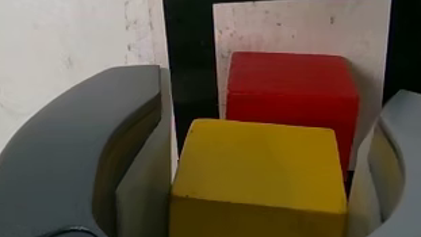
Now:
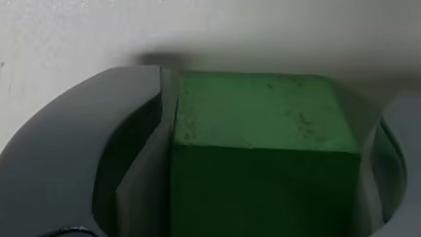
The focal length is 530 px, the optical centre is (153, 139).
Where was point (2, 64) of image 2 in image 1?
out of view
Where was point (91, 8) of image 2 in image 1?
out of view
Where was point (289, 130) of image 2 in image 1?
moved
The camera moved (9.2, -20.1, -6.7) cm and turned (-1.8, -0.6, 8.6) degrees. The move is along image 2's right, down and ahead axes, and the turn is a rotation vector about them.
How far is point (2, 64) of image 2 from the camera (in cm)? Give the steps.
Match in image 1: out of view, so can't triangulate
Depth ≈ 14.4 cm
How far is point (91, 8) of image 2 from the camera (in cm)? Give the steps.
Match in image 1: out of view, so can't triangulate
Depth ≈ 13.3 cm
